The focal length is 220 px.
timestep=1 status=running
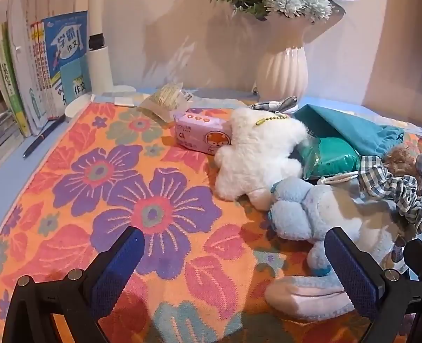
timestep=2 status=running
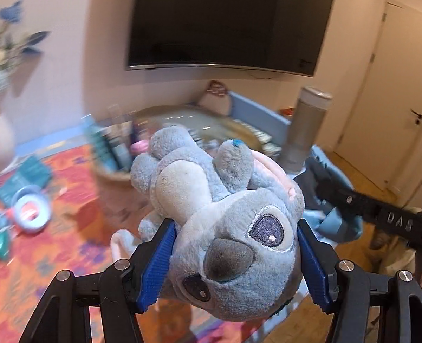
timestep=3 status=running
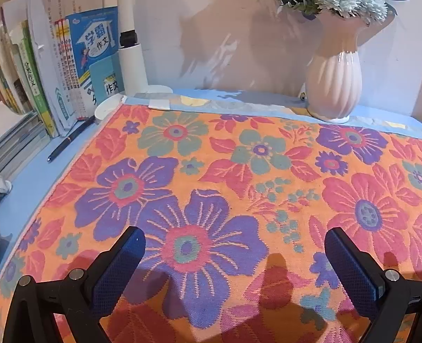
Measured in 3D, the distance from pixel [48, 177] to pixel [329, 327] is 13.8 inches.
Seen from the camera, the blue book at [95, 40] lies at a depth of 12.6 inches.
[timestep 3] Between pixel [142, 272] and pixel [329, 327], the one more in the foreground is pixel [329, 327].
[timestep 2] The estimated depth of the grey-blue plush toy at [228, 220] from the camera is 3.6 inches.
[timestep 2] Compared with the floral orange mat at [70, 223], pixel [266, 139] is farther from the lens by 11.3 inches.
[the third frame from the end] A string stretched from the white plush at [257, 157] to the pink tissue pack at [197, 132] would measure 3.2 inches.
